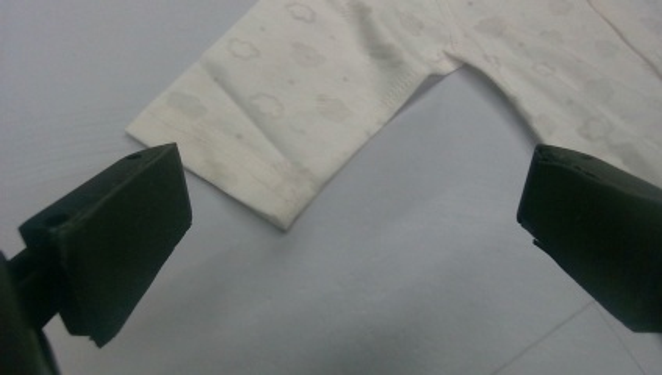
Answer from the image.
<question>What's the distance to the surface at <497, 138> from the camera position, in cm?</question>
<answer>18 cm</answer>
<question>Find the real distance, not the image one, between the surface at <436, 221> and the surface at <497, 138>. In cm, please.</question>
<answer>6 cm</answer>
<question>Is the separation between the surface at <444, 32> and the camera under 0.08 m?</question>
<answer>no</answer>
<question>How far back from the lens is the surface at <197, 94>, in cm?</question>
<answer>17 cm</answer>
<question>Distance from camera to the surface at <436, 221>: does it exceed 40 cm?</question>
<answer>no</answer>
